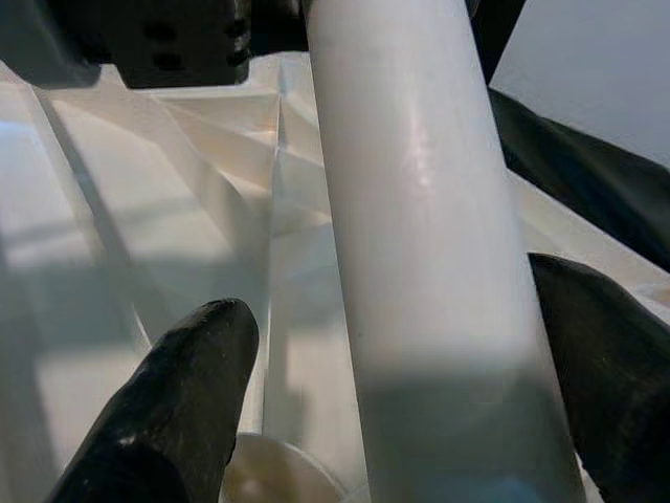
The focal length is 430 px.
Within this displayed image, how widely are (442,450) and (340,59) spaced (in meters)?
0.07

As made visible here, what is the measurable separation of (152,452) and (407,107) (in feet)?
0.22

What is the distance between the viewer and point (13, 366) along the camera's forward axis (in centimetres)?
18.5

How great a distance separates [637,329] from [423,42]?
6.1 centimetres

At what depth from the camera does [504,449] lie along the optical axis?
6.6 cm

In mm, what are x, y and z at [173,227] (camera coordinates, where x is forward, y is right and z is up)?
(294, -113, 13)

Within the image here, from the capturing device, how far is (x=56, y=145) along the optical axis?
31.0 centimetres

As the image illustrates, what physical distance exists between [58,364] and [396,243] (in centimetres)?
18.7

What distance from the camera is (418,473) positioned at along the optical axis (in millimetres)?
68

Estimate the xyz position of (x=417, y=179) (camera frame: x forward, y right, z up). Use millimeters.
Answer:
(75, 14, 12)

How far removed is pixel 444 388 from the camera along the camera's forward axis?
0.07 metres

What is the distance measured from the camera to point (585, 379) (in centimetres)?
6.8

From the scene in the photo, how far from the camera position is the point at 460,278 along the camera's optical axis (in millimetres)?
72

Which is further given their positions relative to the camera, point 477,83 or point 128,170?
point 128,170

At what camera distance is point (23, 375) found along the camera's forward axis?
184mm

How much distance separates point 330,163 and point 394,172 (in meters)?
0.01

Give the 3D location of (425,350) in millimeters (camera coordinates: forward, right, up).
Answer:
(70, 15, -17)

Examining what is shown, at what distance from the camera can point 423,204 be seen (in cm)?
7.4

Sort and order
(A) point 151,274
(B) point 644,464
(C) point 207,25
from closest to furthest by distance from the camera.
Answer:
(B) point 644,464 < (C) point 207,25 < (A) point 151,274

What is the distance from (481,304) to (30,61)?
93 millimetres

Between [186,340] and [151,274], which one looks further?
[151,274]

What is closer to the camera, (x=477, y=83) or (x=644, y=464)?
(x=644, y=464)

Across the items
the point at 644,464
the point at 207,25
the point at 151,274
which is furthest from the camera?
the point at 151,274
